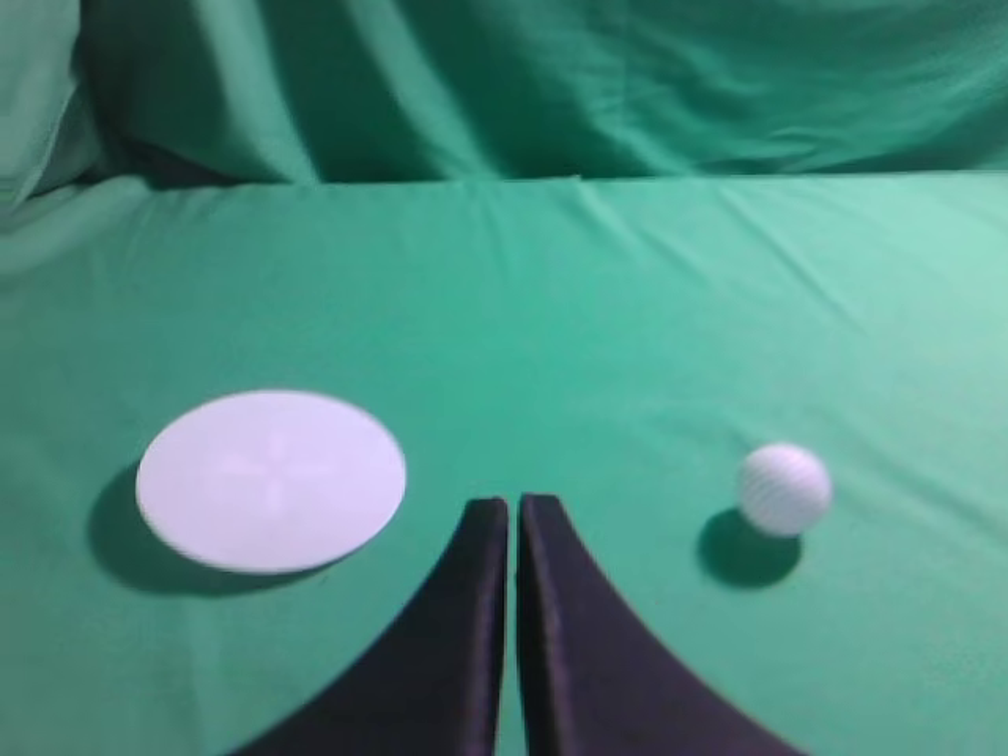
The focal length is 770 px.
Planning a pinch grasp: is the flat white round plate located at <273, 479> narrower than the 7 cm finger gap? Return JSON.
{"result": false}
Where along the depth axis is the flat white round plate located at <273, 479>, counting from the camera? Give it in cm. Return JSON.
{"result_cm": 36.1}
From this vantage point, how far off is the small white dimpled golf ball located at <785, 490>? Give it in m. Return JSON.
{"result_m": 0.330}
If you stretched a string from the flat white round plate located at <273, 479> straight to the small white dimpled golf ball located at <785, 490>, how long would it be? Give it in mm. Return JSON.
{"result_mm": 228}
